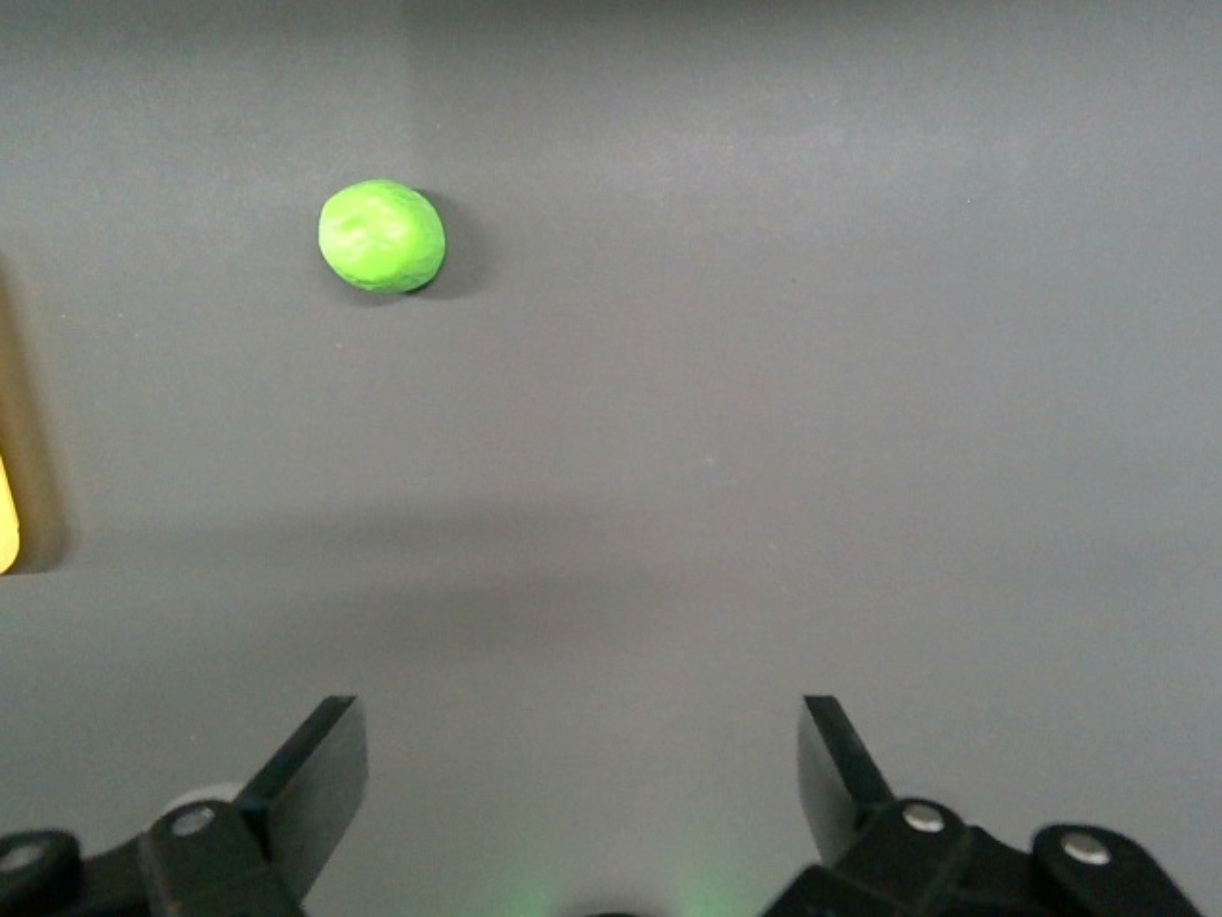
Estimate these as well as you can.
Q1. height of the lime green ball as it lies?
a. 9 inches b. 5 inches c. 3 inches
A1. c

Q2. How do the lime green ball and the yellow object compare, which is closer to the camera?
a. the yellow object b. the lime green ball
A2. b

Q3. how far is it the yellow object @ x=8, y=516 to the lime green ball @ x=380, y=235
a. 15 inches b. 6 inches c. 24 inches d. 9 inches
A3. a

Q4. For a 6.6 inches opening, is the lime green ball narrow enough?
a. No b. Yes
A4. b

